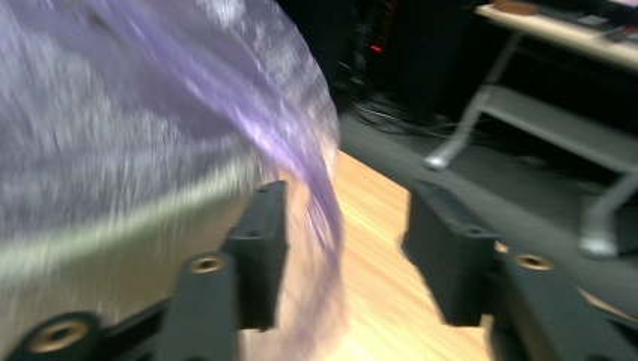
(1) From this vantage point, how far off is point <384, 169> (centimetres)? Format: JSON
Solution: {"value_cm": 157.9}
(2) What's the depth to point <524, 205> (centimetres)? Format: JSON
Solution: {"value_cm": 156.2}
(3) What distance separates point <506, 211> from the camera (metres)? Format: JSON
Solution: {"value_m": 1.498}
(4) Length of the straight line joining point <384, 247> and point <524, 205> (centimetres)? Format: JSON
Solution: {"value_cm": 151.5}
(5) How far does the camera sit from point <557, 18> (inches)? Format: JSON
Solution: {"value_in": 50.1}
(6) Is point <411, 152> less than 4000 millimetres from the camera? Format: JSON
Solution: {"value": true}
